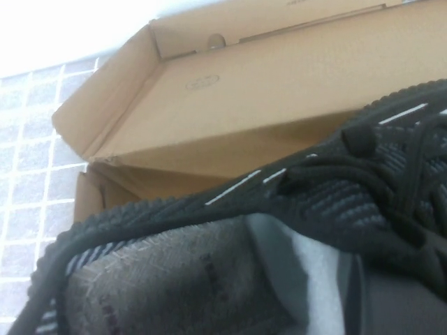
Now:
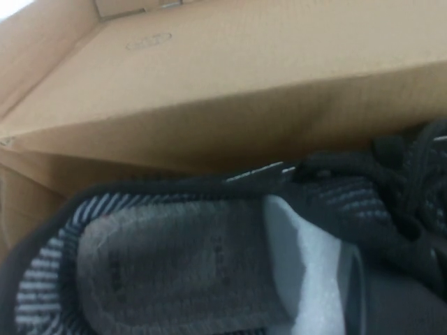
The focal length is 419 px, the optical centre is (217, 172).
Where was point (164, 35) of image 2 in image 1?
[213, 77]
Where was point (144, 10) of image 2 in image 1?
[195, 52]
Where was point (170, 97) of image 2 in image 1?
[222, 128]
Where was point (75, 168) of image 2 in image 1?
[152, 177]
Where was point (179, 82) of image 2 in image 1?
[227, 117]
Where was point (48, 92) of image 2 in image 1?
[133, 123]
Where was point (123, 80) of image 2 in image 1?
[186, 114]
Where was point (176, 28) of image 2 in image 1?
[222, 71]
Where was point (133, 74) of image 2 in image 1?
[193, 109]
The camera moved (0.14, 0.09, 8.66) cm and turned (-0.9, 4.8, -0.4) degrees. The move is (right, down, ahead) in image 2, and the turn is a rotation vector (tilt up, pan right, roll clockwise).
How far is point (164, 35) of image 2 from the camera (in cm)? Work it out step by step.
Match in image 1: (213, 77)
Lens distortion: small
With the camera's turn undone = (213, 77) rotated by (0.9, -4.8, 0.4) degrees = (178, 69)
Disparity in y = 69 - 35 = 34 px
Pixels from centre = 69 - 172 = -103 px
Depth = (focal length · move down - pixels from centre · move ahead) / disparity = (419 · 0.09 - (-103) · 8.66) / 34 = (37.71 - (-891.98)) / 34 = 929.69 / 34 = 27.3 cm
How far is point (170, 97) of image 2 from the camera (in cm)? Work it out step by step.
Match in image 1: (222, 128)
Lens distortion: small
With the camera's turn undone = (222, 128) rotated by (0.9, -4.8, 0.4) degrees = (187, 121)
Disparity in y = 121 - 97 = 24 px
Pixels from centre = 121 - 172 = -51 px
Depth = (focal length · move down - pixels from centre · move ahead) / disparity = (419 · 0.09 - (-51) · 8.66) / 24 = (37.71 - (-441.66)) / 24 = 479.37 / 24 = 20.0 cm
